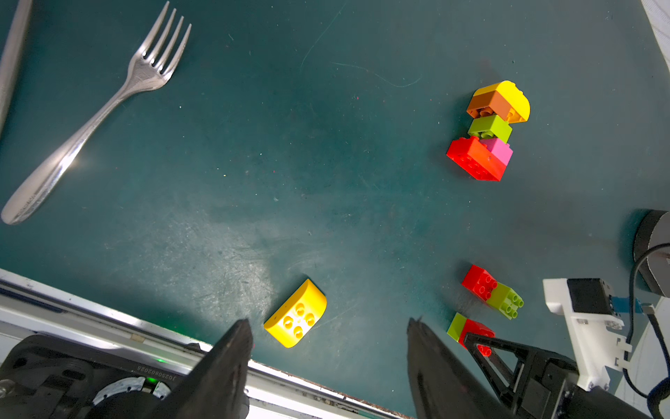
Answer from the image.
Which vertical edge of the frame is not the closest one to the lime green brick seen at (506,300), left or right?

Left.

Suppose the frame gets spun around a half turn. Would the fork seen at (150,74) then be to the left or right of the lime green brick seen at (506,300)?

Right.

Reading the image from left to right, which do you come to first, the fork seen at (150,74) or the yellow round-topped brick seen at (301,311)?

The fork.

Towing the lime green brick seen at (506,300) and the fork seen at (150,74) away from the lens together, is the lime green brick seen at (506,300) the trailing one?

No.

